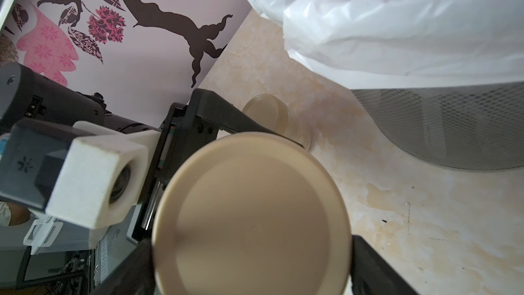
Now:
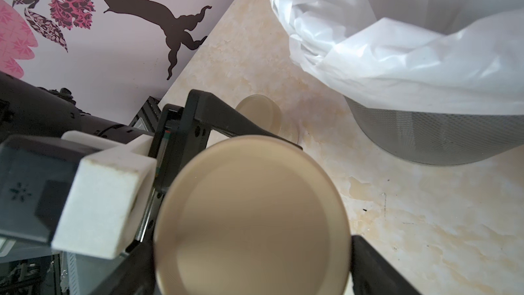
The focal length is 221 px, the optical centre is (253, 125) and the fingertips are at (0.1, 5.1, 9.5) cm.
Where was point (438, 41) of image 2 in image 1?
out of view
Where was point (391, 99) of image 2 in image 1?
[366, 73]
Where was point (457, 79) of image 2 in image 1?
[408, 23]
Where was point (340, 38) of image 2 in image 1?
[292, 1]
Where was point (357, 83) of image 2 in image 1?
[323, 56]
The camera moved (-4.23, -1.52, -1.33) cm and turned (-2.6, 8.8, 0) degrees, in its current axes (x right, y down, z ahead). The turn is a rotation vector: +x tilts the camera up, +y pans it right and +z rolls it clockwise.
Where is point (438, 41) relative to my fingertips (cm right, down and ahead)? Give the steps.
Match in image 1: out of view, so can't triangulate
Depth by eye ≈ 8.8 cm
Right of the camera ≈ 7.3 cm
Down from the camera ≈ -3.1 cm
Offset = (right, down, depth) − fingertips = (7.3, -3.1, 8.8) − (0.1, 5.1, 9.5) = (7.2, -8.2, -0.7) cm
Between the fingers? no
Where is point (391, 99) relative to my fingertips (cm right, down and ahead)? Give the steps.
Match in image 1: (366, 73)
Lens distortion: small
With the camera's turn undone = (366, 73) rotated by (2.6, -8.8, 0) degrees = (327, 66)
Shift in x = 327 − 391 = -64 px
Pixels from centre = 327 − 253 = 74 px
Depth = (focal length × move right − pixels from centre × move ahead) / shift = (221 × (-4.23) − 74 × (-1.33)) / (-64) = (-934.83 − (-98.42)) / (-64) = -836.41 / (-64) = 13.1 cm
Right of the camera = (x − centre x) × depth / focal length = (391 − 253) × 13.1 / 221 = 8.2 cm
Down from the camera = (y − centre y) × depth / focal length = (99 − 125) × 13.1 / 221 = -1.5 cm
Offset = (right, down, depth) − fingertips = (8.2, -1.5, 13.1) − (0.1, 5.1, 9.5) = (8.1, -6.6, 3.6) cm
Between the fingers? no
